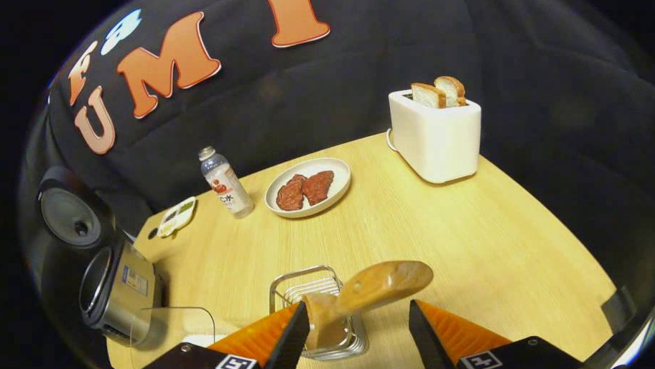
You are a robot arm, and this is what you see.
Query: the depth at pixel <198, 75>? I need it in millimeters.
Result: 526mm
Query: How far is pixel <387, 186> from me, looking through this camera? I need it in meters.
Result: 0.441m
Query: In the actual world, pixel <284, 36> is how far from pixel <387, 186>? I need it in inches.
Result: 20.9in
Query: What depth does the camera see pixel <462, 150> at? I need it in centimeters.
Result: 34.1cm
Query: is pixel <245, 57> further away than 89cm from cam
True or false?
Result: false
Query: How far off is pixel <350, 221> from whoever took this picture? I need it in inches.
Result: 15.3in
